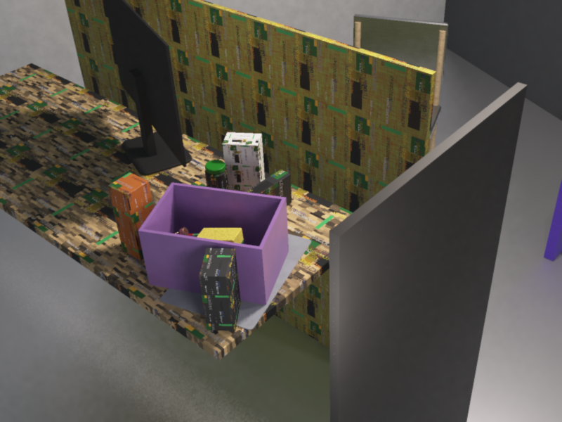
Estimate how far from the lens the jar at 216,174 is.
(a) 2.99m (b) 1.96m (c) 4.55m
b
Give the depth of the monitor at 147,90 relative to the camera.
(a) 3.67m (b) 6.52m (c) 2.07m
c
Does the gap between the lens and the box at 220,289 exceed 2m?
(a) Yes (b) No
b
Distance of the surface at 276,107 from the lens?
(a) 1.14m (b) 2.29m
b
depth of the surface at 199,176
(a) 2.13m (b) 0.97m (c) 4.68m
a
From this vantage point, how far off is the surface at 237,153?
(a) 0.96m (b) 0.47m (c) 4.02m (d) 1.97m
d
Could you estimate how far the surface at 86,299 is from the camera?
(a) 0.52m (b) 1.68m (c) 0.93m (d) 3.04m
d
